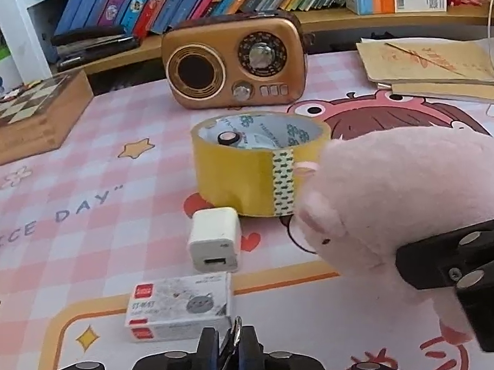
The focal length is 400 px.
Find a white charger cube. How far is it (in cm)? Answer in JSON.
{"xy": [213, 239], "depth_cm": 22.1}
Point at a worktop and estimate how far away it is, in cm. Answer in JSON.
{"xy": [70, 211], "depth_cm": 31.5}
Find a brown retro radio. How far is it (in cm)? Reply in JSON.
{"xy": [233, 60], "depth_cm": 35.7}
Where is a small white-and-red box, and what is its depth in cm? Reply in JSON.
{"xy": [179, 307], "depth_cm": 20.4}
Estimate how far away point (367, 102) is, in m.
0.36
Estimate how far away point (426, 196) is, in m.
0.13
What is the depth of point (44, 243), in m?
0.29
